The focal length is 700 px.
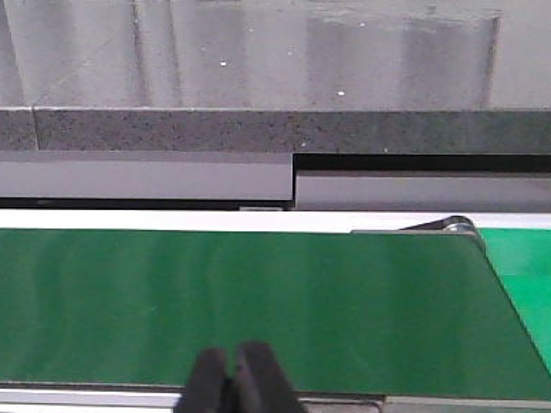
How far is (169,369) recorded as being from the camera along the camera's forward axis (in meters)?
0.308

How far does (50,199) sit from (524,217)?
418 millimetres

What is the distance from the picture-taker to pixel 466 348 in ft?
1.073

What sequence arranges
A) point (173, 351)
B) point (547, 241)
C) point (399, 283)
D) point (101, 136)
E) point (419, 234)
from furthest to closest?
1. point (101, 136)
2. point (547, 241)
3. point (419, 234)
4. point (399, 283)
5. point (173, 351)

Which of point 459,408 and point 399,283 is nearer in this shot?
point 459,408

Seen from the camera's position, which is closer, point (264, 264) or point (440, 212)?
point (264, 264)

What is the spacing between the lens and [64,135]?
0.582 meters

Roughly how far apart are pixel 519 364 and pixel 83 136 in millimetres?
400

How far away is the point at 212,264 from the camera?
0.394 metres

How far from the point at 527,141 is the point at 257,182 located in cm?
22.5

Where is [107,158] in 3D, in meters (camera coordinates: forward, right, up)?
(0.605, -0.148, 0.042)

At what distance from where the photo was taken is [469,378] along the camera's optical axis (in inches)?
12.10

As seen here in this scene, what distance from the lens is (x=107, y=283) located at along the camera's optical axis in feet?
1.229

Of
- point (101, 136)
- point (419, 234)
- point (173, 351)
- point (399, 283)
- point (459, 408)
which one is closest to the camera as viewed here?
point (459, 408)

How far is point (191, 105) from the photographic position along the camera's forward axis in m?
0.584

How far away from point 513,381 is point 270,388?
0.781ft

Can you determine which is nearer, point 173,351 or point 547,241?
point 173,351

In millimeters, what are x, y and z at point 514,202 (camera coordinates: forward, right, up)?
(631, 208, 4)

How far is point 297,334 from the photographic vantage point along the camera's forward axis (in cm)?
33.4

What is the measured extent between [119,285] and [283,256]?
0.095 m

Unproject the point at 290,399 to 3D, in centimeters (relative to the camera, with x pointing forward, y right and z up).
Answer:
(9.4, 0.2, -2.6)

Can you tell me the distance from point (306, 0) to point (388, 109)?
25.17 inches

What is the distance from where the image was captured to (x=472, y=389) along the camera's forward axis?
300mm
